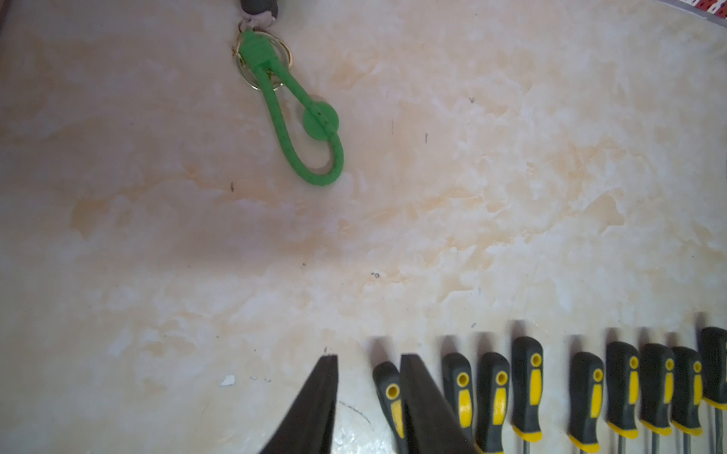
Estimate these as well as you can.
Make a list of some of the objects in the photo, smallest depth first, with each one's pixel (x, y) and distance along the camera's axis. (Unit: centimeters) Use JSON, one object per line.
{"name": "black and yellow screwdriver", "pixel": [386, 375], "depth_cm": 14.9}
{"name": "green keychain strap", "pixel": [320, 120], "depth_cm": 15.4}
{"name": "black and yellow screwdriver", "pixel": [457, 376], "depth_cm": 15.9}
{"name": "black and yellow screwdriver", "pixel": [493, 372], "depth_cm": 16.3}
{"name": "black and yellow screwdriver", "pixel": [527, 352], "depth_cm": 17.1}
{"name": "black and yellow screwdriver", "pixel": [586, 375], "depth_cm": 18.1}
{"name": "black and yellow screwdriver", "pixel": [622, 360], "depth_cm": 19.1}
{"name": "black and yellow screwdriver", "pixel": [657, 365], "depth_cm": 19.6}

